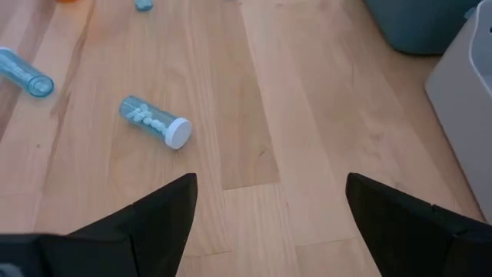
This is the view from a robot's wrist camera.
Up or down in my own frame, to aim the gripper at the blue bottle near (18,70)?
up
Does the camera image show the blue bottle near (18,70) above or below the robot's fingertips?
above
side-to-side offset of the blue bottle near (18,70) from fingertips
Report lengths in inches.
left by 8.9 inches
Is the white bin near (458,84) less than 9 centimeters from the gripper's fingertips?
no
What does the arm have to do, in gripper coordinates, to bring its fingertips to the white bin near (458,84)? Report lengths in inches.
right by 6.8 inches, then up by 1.0 inches, then forward by 4.8 inches
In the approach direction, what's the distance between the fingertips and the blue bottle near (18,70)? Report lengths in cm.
14.3 centimeters
